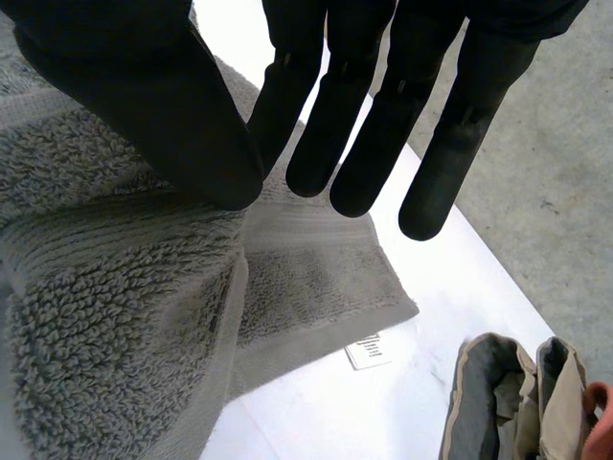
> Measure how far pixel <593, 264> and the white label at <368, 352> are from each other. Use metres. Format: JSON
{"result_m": 0.489}
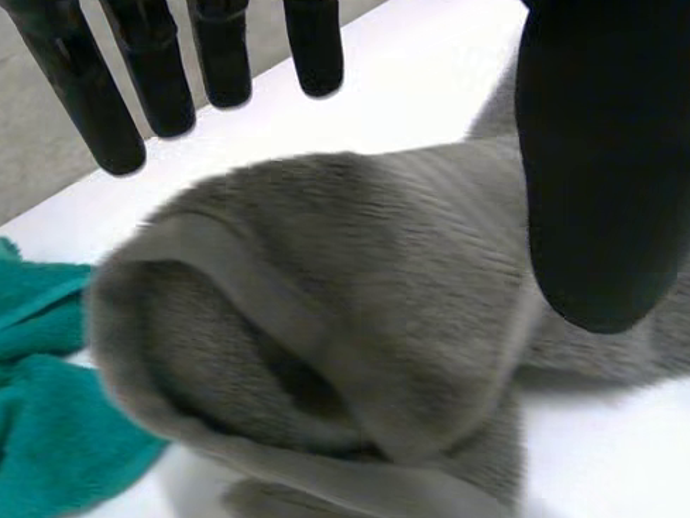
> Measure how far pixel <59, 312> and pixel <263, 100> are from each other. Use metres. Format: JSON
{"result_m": 0.366}
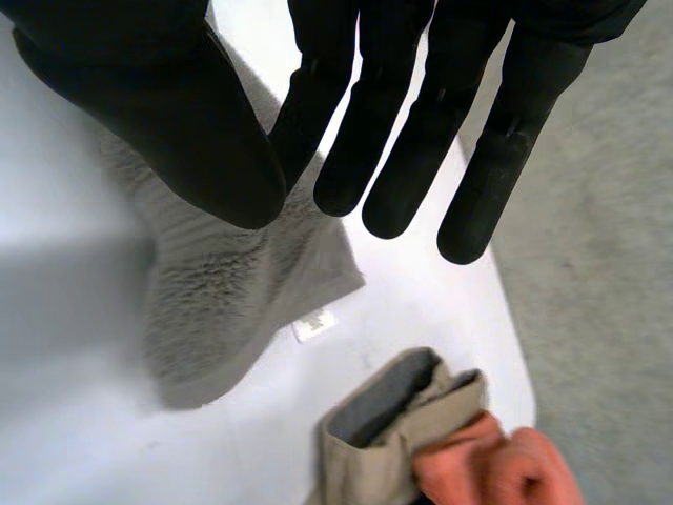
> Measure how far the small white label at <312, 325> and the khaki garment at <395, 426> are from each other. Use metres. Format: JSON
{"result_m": 0.106}
